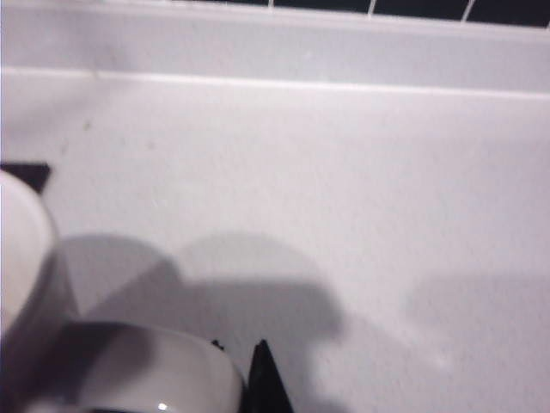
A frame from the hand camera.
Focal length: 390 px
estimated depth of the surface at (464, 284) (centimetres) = 21
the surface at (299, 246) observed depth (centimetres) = 21
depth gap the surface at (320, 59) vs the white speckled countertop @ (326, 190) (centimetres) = 7
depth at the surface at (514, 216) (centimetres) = 25
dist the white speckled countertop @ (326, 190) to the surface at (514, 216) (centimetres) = 12
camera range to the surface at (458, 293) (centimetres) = 20
